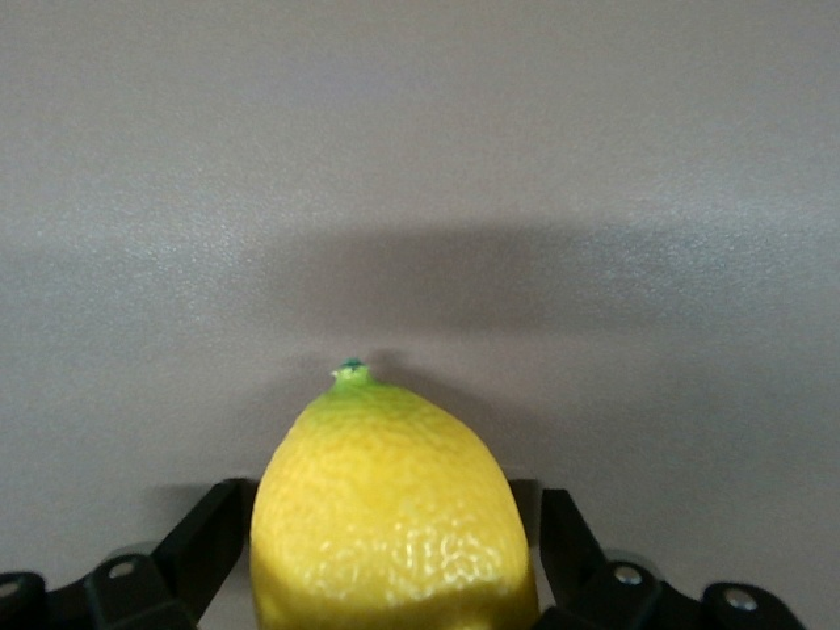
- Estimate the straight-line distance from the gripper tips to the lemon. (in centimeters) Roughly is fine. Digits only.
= 7
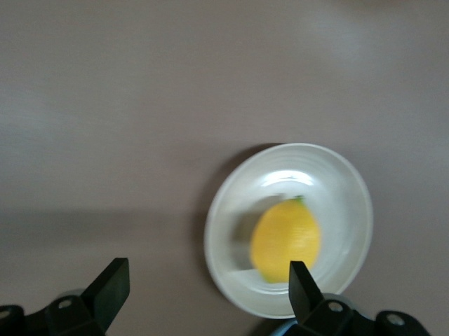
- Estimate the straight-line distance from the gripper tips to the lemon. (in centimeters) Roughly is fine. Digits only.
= 11
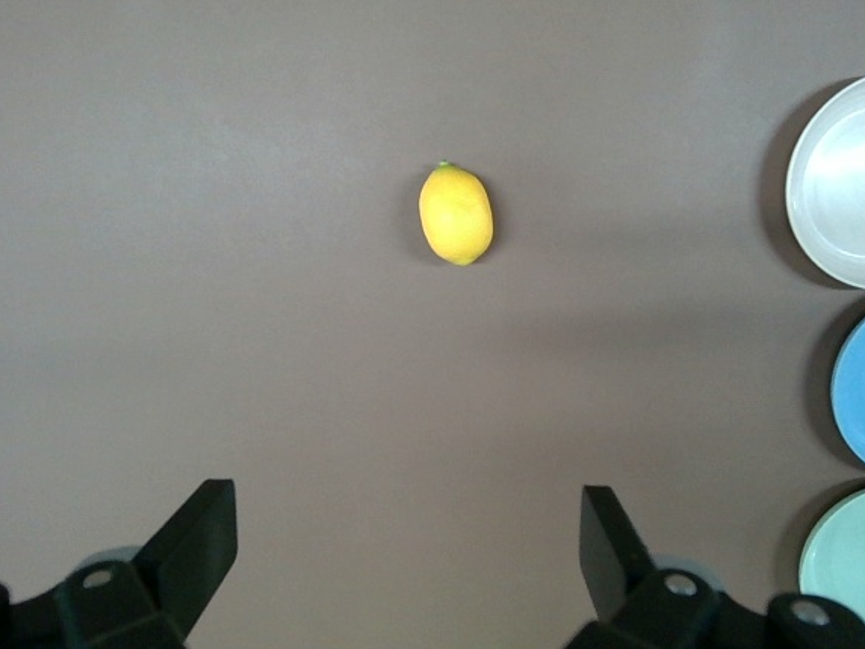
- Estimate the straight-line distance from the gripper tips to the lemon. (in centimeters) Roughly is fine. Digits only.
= 36
